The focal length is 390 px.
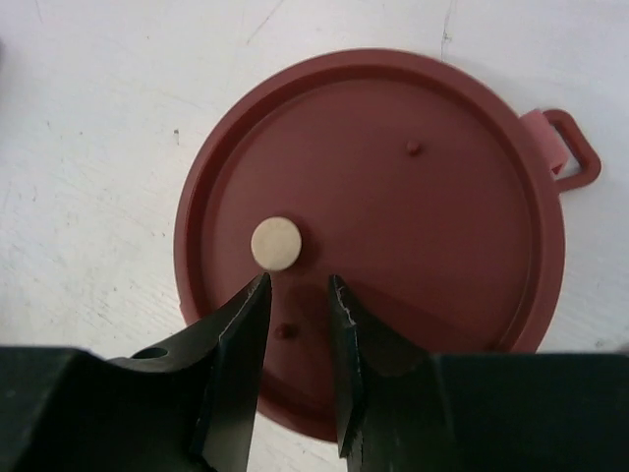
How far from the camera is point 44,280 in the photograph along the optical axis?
0.292 m

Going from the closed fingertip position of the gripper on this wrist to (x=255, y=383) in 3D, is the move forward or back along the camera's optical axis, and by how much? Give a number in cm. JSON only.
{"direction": "back", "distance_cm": 2.9}

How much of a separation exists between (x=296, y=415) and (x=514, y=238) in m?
0.103

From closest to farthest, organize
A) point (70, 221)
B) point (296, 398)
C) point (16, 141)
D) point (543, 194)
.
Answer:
point (543, 194)
point (296, 398)
point (70, 221)
point (16, 141)

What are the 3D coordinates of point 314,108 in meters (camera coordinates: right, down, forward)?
(0.000, -0.055, 0.159)

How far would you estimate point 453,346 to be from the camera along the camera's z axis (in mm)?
138

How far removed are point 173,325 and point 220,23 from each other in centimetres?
19.8

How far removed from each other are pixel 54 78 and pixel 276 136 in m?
0.244

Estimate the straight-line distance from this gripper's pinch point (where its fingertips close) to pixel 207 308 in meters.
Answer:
0.047

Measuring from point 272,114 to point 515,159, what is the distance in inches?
3.83

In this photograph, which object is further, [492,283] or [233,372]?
[492,283]

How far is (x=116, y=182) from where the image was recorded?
0.271 meters

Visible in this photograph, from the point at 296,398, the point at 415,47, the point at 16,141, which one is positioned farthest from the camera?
the point at 16,141

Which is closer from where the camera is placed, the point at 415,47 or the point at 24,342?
the point at 415,47

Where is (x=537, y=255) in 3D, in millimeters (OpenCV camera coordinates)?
(75, 4, 129)

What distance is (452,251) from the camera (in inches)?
5.50

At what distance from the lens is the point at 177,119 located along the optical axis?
0.836 feet

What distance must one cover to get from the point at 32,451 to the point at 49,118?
34.3 centimetres

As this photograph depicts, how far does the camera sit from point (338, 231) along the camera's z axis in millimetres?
153

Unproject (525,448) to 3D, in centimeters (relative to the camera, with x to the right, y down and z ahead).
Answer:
(1.6, 1.6, 2.9)

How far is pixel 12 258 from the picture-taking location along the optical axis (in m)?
0.305

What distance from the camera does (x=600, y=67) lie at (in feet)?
0.571

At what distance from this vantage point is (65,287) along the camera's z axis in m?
0.284

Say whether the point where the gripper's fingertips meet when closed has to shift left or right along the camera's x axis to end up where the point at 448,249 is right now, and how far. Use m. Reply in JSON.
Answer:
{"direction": "right", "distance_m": 0.055}

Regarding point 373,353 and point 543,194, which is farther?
point 543,194

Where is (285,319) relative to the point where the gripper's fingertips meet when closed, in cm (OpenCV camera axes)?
(-0.6, 1.5, 0.9)

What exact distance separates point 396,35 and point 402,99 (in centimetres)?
8.2
